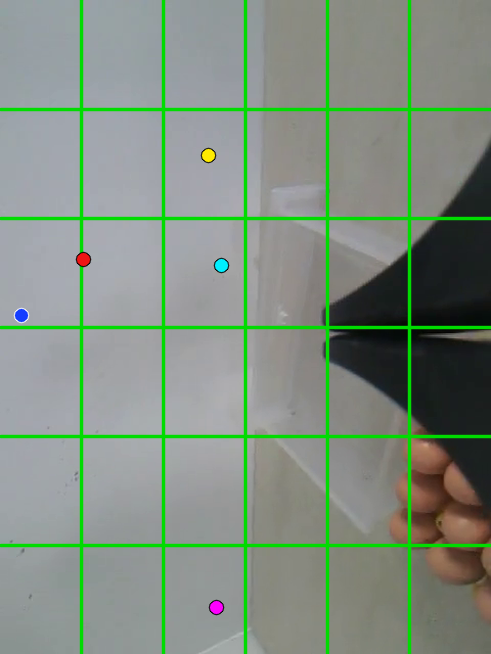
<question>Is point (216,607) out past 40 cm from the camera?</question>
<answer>Yes.</answer>
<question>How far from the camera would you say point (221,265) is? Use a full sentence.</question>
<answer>From where the picture was taken, point (221,265) is about 71.8 cm away.</answer>
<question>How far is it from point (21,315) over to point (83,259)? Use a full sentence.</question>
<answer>The distance of point (21,315) from point (83,259) is about 9.6 cm.</answer>
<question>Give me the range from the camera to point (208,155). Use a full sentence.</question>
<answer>The distance from the camera to point (208,155) is 64.8 cm.</answer>
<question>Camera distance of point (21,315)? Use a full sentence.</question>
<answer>From the lens, point (21,315) is about 59.1 cm away.</answer>
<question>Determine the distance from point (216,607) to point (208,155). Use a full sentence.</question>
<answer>In the real scene, point (216,607) and point (208,155) are separated by 83.6 cm, point to point.</answer>
